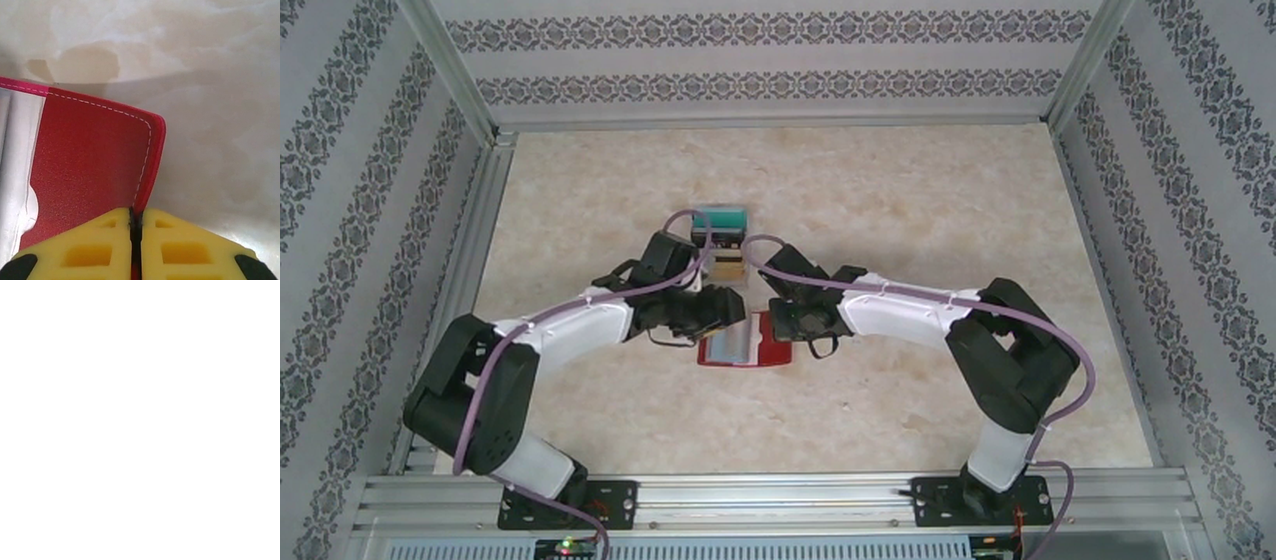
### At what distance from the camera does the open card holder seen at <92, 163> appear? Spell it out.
Eleven centimetres.

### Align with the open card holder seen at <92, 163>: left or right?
Left.

